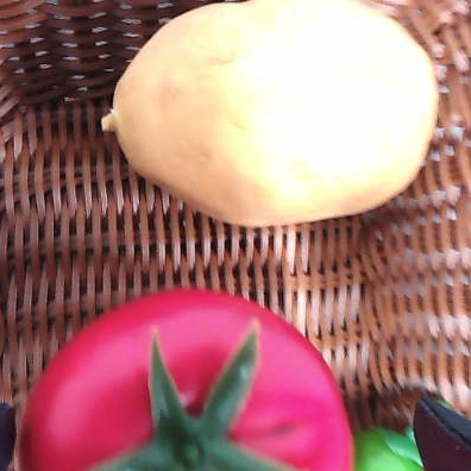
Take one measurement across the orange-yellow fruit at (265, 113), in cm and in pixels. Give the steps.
True size ≈ 9.4 cm
Opposite edges: (108, 113), (437, 113)
Apparent size = 437 - 108 = 329 px
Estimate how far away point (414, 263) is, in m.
0.181
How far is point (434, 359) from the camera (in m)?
0.178
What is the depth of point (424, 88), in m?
0.152
